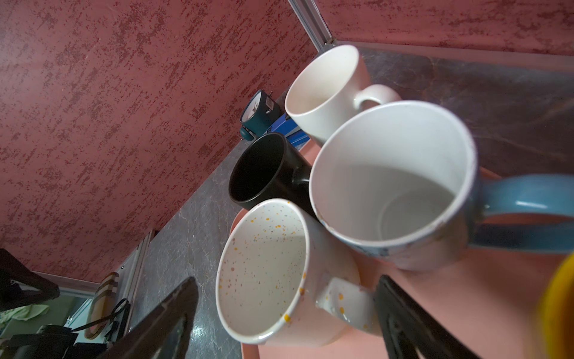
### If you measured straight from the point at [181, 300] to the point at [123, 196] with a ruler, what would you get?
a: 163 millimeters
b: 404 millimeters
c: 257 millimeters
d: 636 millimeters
d

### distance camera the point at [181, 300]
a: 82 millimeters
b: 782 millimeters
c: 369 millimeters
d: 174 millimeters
a

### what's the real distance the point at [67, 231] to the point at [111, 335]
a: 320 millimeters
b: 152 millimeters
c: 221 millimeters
a

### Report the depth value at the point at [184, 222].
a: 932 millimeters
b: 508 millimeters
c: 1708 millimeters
b

